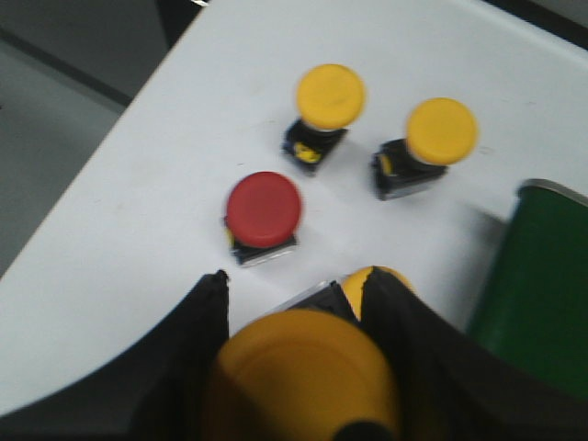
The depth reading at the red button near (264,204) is 8.5 inches.
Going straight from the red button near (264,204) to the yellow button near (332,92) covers 2.8 inches.
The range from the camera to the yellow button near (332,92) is 9.3 inches.
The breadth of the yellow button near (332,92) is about 1.4 inches.
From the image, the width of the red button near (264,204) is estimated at 1.4 inches.
